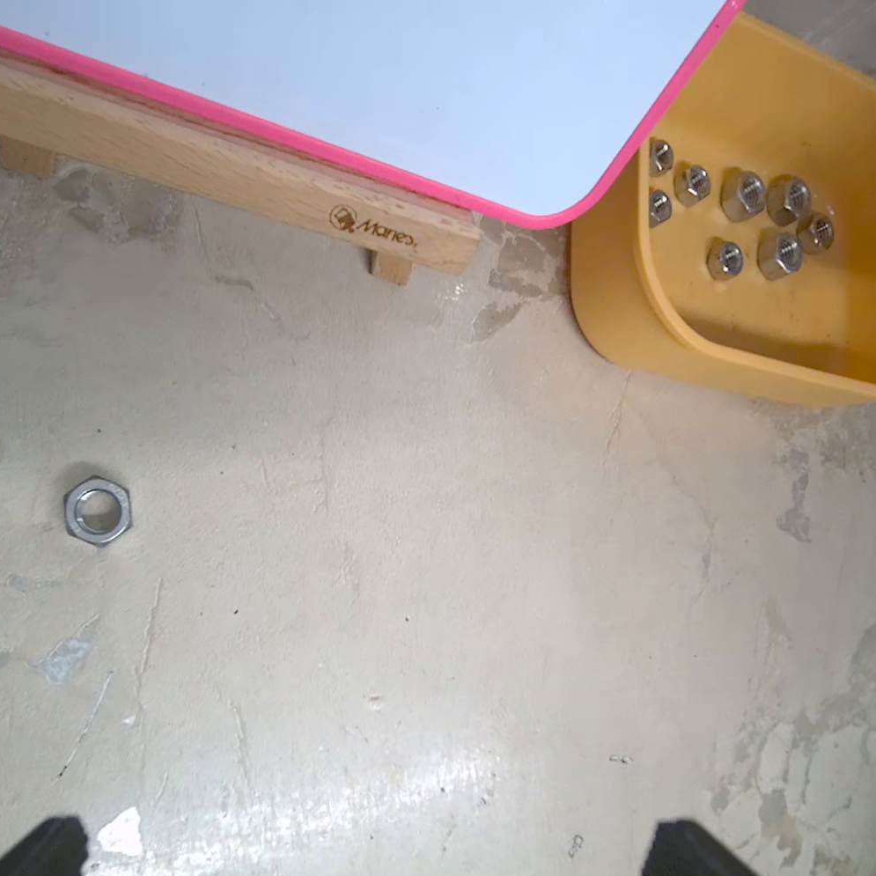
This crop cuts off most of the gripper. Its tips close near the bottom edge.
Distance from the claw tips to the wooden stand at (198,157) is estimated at 20.2 cm.
